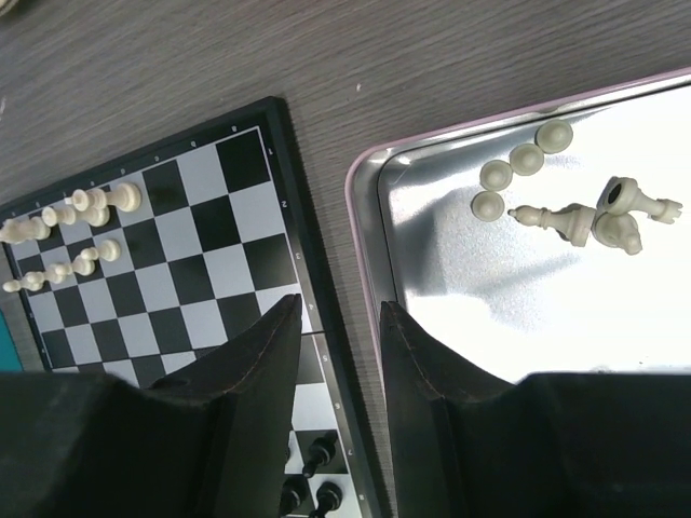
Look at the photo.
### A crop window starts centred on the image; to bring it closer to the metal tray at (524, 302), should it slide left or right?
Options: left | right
right

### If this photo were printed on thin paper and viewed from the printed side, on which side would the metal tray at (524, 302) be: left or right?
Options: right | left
right

